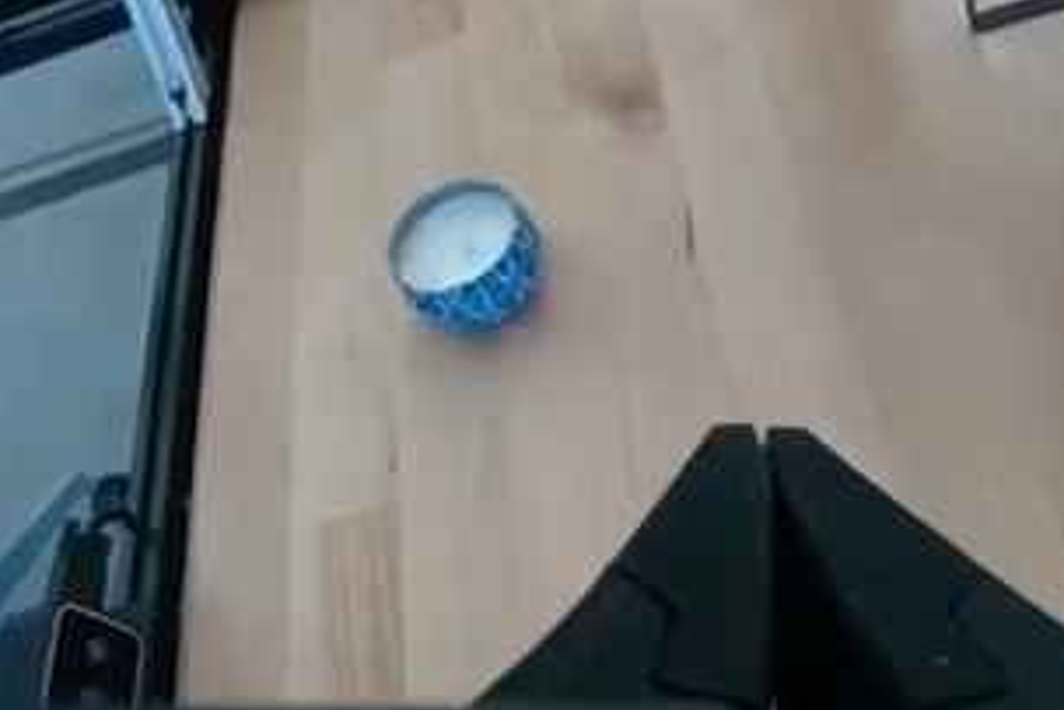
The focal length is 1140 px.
The width of the low blue-rimmed holder @ 463,239 is 6 centimetres.
